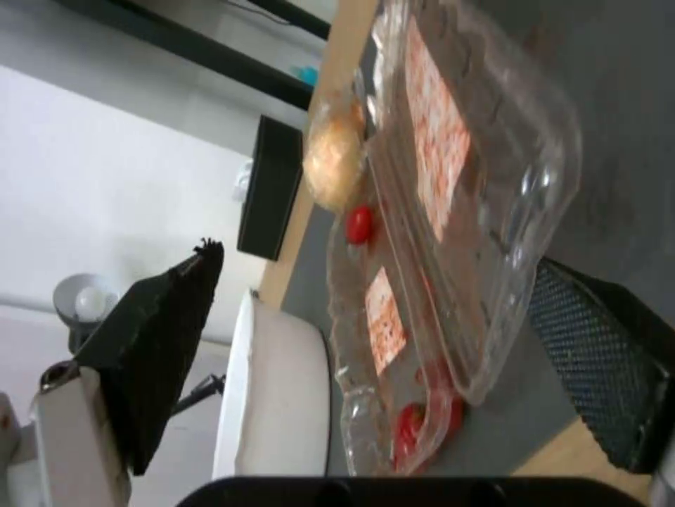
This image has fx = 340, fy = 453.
Query: Please tell me whether point column 474, row 260 or point column 24, row 245 is farther from the camera.
Result: point column 24, row 245
Query: So how far away from us is point column 637, row 90 in this picture?
Result: 13.4 cm
Query: Please verify whether the lens is less than 10 cm from point column 422, row 324.
Result: no
Query: Please give distance of point column 448, row 284 from point column 474, row 260.
Result: 2.4 cm
Query: Work out how far point column 435, row 308 is from the camera's viewpoint.
Result: 22.3 cm
Query: camera to point column 448, row 284 distance pls
Result: 21.8 cm
Query: I need to know if point column 203, row 427 is closer than 200 cm to the camera.
Result: yes
